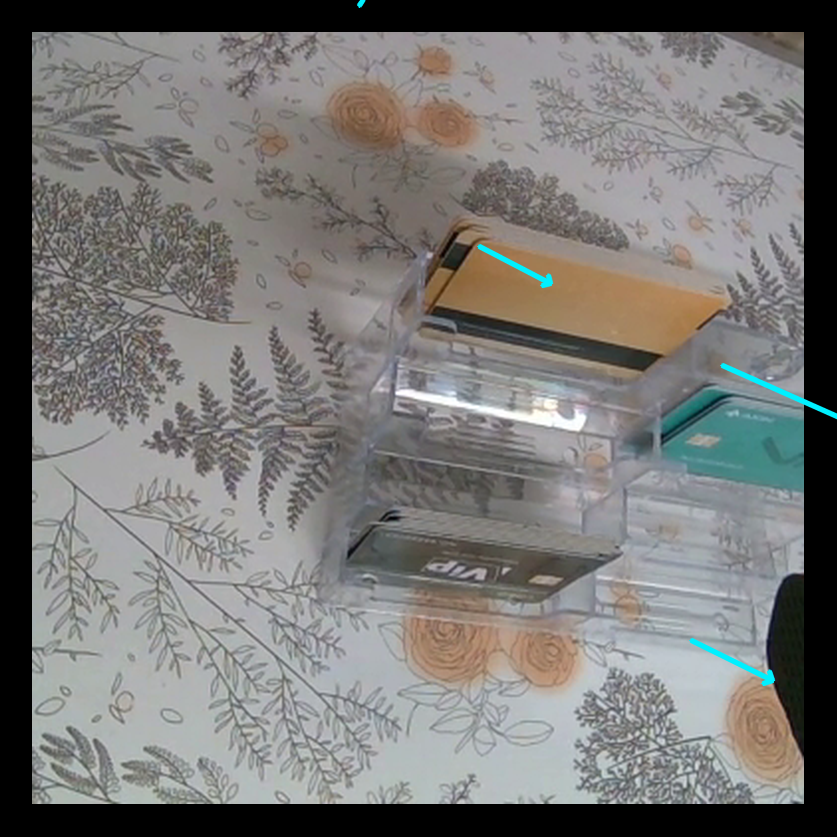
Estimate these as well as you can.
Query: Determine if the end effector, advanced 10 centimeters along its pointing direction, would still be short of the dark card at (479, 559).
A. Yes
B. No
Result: A
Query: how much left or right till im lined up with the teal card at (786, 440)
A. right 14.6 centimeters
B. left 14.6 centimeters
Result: A
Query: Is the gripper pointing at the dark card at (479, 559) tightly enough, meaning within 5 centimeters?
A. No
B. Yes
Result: A
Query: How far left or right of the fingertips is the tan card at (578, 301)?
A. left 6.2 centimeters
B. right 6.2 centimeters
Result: B
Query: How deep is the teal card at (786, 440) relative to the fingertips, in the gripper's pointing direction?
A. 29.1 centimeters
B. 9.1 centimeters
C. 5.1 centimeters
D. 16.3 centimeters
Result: D
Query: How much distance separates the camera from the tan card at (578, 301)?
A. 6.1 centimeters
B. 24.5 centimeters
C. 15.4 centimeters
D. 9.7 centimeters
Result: B
